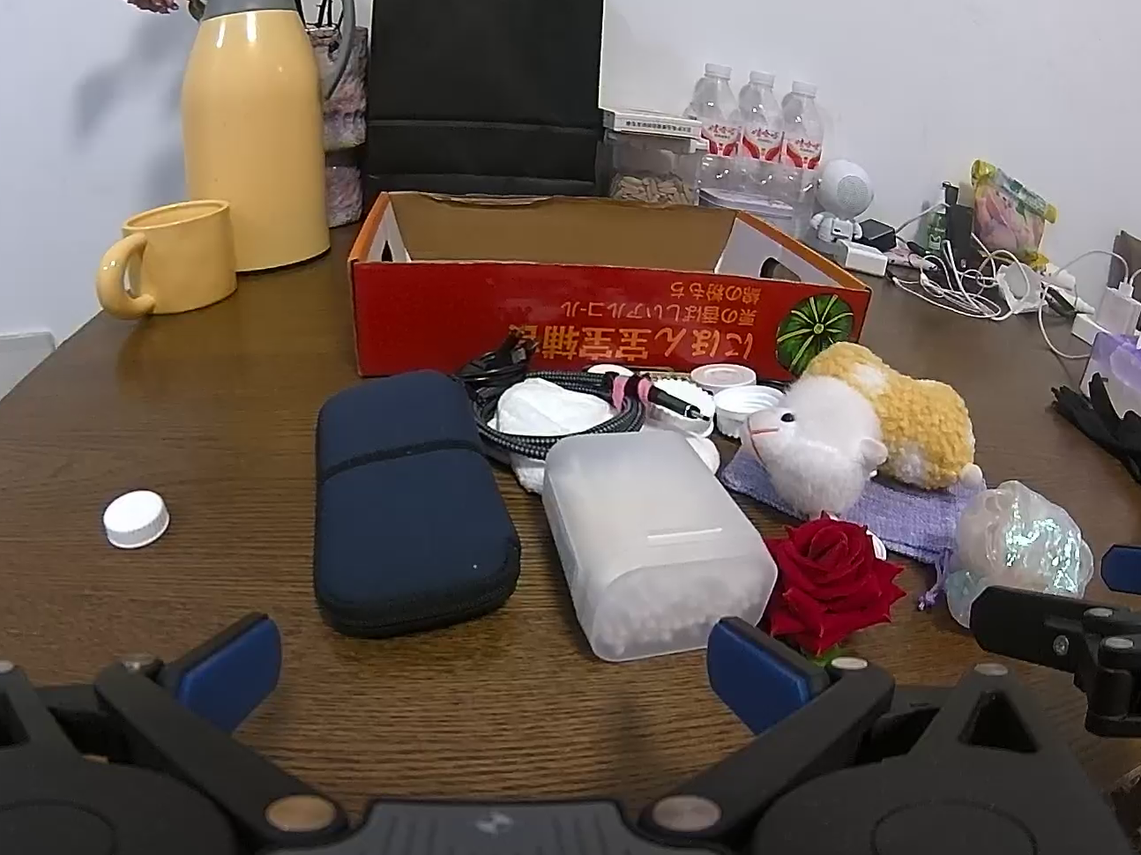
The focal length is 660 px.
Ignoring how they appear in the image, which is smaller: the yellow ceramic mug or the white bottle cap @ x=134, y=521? the white bottle cap
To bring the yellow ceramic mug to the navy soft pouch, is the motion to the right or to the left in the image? right
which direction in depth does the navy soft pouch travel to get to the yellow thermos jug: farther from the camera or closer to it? farther
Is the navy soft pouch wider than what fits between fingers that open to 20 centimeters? no
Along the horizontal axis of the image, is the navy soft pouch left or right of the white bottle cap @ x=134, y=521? right
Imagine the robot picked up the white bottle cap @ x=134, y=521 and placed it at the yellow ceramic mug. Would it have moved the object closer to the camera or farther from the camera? farther
